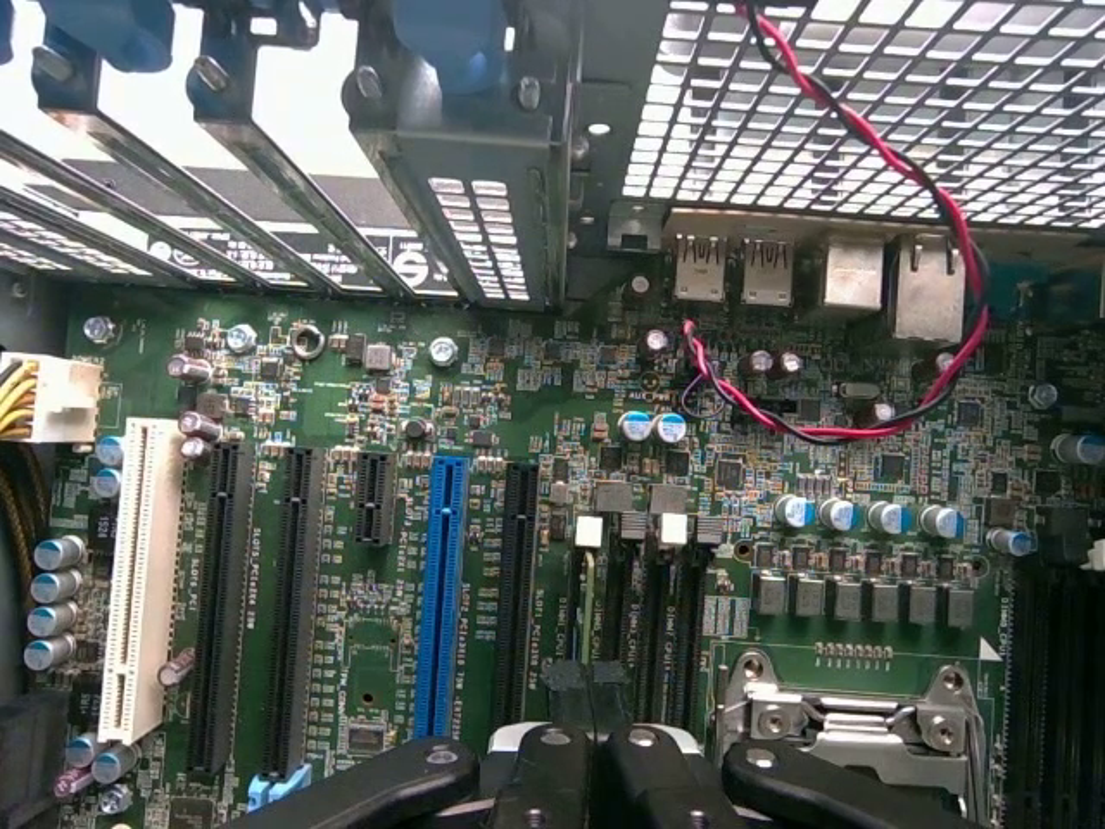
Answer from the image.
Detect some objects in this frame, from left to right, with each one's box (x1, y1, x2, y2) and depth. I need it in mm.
1. white power connector: [0, 351, 102, 444]; 181 mm
2. green motherboard: [43, 287, 1102, 829]; 193 mm
3. red and black wire: [682, 3, 989, 446]; 87 mm

